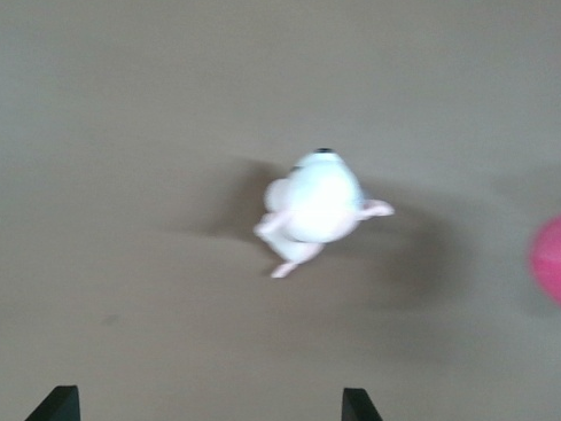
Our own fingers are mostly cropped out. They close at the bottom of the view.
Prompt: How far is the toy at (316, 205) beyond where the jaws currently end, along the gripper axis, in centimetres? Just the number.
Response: 35.0

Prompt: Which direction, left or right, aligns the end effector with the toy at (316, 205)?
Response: right

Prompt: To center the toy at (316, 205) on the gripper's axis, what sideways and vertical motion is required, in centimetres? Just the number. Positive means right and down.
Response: (9.7, -7.7)

